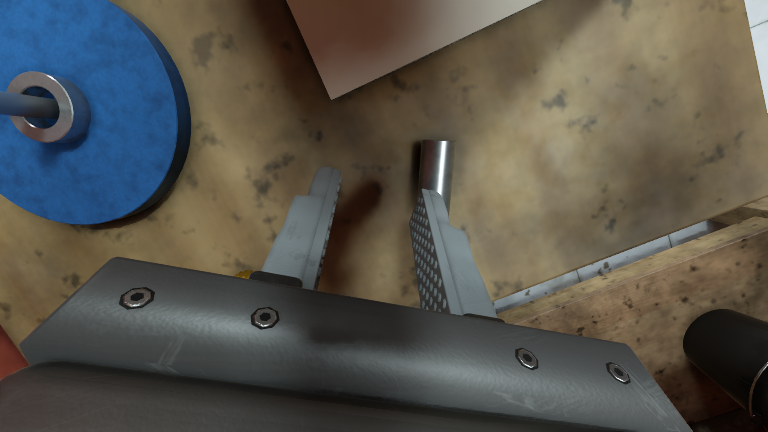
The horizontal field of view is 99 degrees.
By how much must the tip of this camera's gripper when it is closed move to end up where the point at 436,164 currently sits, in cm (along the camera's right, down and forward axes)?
(3.3, -2.0, 3.2)

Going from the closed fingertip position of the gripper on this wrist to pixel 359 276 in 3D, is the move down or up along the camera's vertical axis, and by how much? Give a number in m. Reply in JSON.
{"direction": "down", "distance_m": 0.049}

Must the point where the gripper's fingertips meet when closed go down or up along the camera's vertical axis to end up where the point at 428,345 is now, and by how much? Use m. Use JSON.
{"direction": "down", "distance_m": 0.033}

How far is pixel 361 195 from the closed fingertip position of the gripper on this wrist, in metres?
0.06

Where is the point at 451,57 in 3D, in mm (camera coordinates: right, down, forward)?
(39, -93, 191)

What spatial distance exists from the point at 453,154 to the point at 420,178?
23 millimetres

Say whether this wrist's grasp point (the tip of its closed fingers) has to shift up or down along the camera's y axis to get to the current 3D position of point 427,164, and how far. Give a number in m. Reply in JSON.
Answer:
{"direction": "up", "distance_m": 0.021}

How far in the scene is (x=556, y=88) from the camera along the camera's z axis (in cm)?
19.3

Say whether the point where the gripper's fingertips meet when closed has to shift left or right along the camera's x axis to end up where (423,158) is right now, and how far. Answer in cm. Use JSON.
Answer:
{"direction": "right", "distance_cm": 2.6}

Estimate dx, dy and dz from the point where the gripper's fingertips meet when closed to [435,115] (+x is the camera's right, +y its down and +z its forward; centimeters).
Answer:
(3.4, -5.2, 4.5)

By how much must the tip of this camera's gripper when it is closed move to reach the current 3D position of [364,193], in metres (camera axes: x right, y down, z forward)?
(-0.009, -0.006, 0.056)

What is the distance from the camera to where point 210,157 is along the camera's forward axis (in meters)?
0.21

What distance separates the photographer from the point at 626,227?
0.21 meters

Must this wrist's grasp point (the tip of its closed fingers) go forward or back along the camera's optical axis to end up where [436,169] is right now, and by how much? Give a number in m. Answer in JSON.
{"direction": "forward", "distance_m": 0.032}

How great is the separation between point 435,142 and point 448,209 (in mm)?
40

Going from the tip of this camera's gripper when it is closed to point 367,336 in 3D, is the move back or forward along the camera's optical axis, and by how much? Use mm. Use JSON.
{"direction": "back", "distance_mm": 93}

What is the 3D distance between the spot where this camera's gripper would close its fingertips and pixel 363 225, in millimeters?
63

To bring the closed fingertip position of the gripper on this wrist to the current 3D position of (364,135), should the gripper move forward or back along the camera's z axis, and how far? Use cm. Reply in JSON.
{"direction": "forward", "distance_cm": 4.9}

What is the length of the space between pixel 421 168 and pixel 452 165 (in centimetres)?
1.8

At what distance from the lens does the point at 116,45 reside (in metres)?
0.18
